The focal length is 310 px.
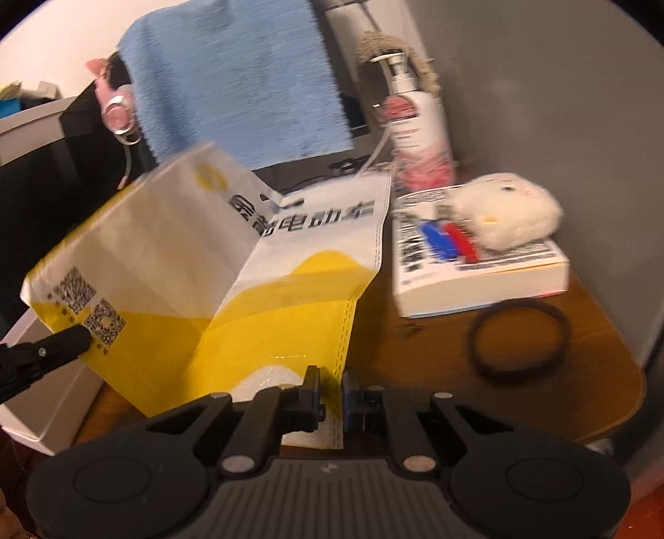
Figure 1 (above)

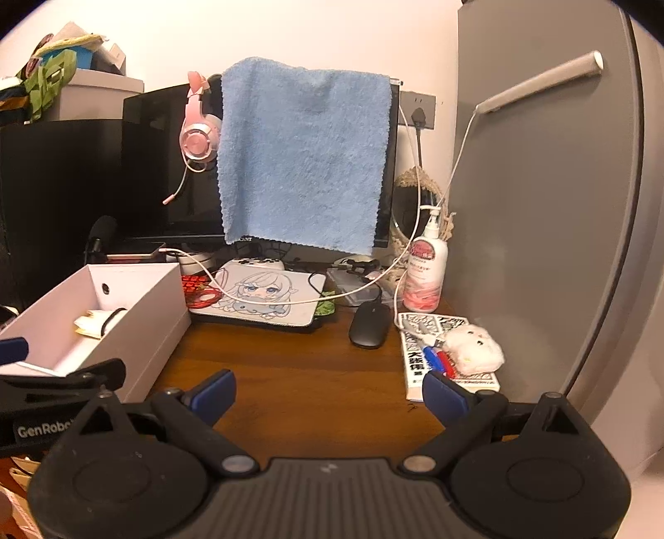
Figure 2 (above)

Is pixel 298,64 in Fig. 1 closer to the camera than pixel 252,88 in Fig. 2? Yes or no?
yes
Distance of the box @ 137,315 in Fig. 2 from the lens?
33.2 cm
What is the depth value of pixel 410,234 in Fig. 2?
67.1 cm
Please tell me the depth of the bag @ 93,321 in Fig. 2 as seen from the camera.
42.3 cm
